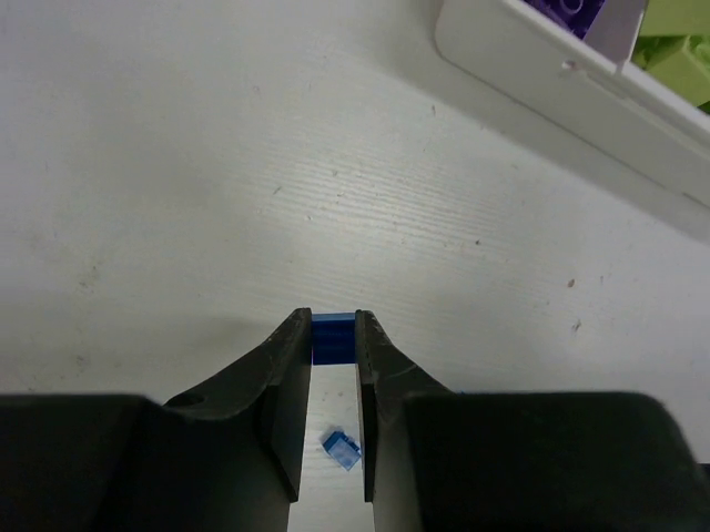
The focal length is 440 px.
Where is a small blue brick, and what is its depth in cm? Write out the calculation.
Location: (333, 341)
Endpoints: (333, 314), (333, 364)
Size in pixels = 364 − 314 = 50 px
Physical size ≈ 1.7 cm
Depth = focal length × physical size ÷ size in pixels = 440 × 1.7 ÷ 50 = 15.0 cm
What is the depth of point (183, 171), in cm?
18.3
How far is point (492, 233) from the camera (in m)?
0.24
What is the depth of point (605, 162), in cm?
26.2
